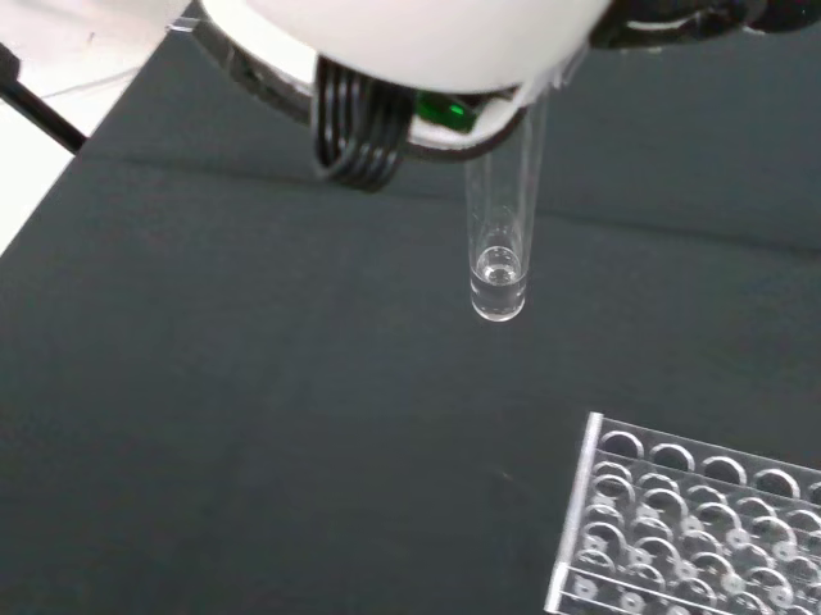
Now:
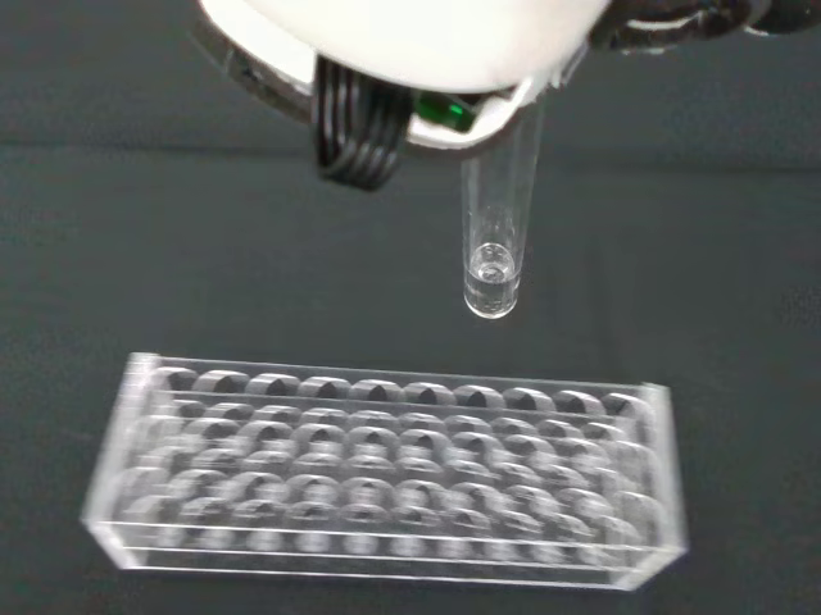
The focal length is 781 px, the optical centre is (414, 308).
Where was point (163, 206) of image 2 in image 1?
[582, 272]
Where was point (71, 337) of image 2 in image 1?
[500, 382]
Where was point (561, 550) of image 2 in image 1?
out of view
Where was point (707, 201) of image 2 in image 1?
out of view
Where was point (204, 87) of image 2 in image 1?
[622, 164]
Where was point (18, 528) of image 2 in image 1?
[455, 549]
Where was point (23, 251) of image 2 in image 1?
[460, 297]
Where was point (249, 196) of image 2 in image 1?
[664, 272]
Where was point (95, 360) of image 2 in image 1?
[521, 407]
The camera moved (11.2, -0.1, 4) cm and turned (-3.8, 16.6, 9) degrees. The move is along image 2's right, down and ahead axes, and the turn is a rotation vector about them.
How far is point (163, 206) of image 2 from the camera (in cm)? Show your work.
Same point in image 1: (582, 272)
Lens distortion: small
Without the rotation = (582, 272) rotated by (3.8, -16.6, -9) degrees = (343, 213)
Disparity in x = 343 − 163 = 180 px
Pixels from centre = 343 − 414 = -71 px
Depth = (focal length × move right − pixels from centre × move ahead) / disparity = (781 × 11.2 − (-71) × 4) / 180 = (8747.2 − (-284)) / 180 = 9031.2 / 180 = 50.2 cm
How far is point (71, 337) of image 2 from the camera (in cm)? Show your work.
Same point in image 1: (500, 382)
Lens distortion: small
Without the rotation = (500, 382) rotated by (3.8, -16.6, -9) degrees = (279, 334)
Disparity in x = 279 − 71 = 208 px
Pixels from centre = 279 − 414 = -135 px
Depth = (focal length × move right − pixels from centre × move ahead) / disparity = (781 × 11.2 − (-135) × 4) / 208 = (8747.2 − (-540)) / 208 = 9287.2 / 208 = 44.7 cm
